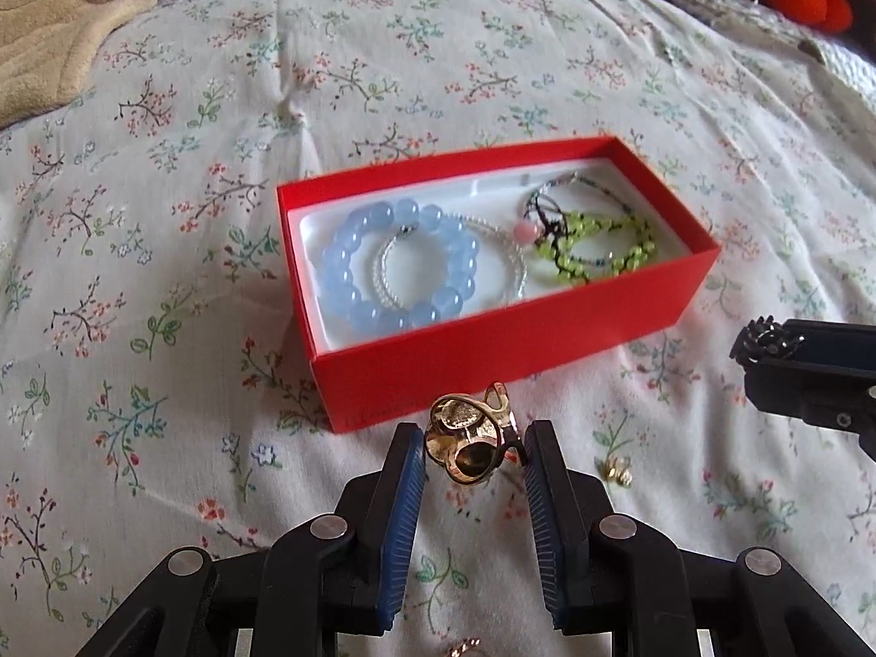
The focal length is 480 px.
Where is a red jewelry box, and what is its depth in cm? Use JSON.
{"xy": [380, 380], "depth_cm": 16.4}
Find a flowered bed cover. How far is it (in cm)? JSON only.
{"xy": [143, 412], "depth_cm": 16.8}
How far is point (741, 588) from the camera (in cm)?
6.0
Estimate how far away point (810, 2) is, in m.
0.585
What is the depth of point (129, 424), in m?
0.164
